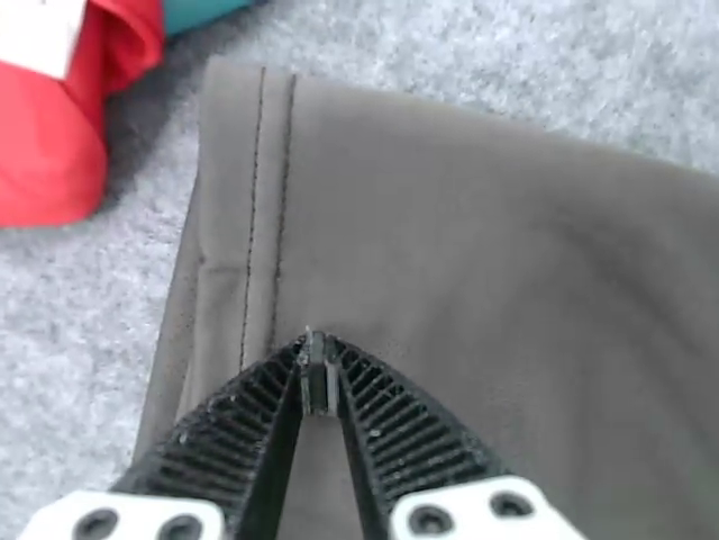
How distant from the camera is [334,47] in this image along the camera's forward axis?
12.5 centimetres

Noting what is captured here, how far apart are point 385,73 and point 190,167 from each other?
5.3 centimetres

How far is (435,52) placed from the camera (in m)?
0.125

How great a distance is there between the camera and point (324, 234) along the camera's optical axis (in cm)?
12.5

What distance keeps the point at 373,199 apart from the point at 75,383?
89 mm

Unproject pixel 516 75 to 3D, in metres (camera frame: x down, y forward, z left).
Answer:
(-0.047, 0.126, -0.041)

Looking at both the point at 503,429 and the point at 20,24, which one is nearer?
the point at 20,24

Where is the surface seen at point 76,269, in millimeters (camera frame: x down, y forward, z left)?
(1, 129, 68)

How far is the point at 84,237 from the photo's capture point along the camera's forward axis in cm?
12.8

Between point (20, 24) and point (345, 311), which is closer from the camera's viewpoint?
point (20, 24)

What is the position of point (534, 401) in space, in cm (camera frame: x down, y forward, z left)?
(3.4, 12.7, -4.6)

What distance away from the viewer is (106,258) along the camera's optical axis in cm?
12.9

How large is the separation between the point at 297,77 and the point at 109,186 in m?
0.054

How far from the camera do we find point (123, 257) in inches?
5.07

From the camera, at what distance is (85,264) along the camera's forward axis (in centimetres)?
12.9

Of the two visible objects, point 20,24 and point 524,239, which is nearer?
point 20,24

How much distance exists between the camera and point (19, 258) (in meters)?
0.128

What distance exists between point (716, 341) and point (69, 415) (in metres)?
0.163

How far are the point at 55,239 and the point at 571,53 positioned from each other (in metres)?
0.136

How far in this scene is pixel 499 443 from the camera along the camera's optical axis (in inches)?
5.04

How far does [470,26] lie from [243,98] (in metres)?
0.058
